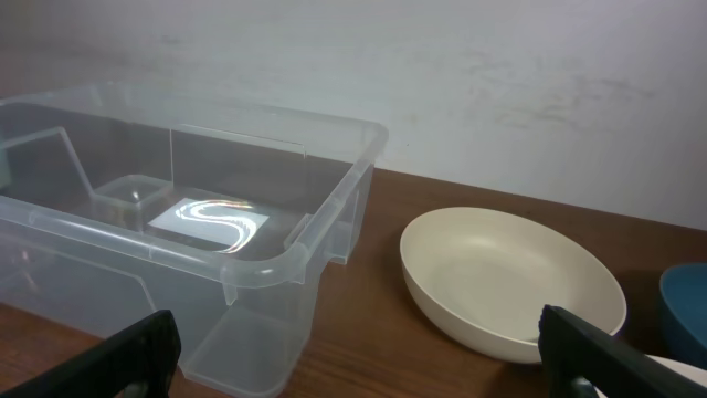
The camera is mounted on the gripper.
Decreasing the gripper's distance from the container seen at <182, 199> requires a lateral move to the left.
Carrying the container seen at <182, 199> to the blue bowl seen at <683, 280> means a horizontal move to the right in the frame.
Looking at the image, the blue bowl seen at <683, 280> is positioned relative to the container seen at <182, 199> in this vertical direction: down.
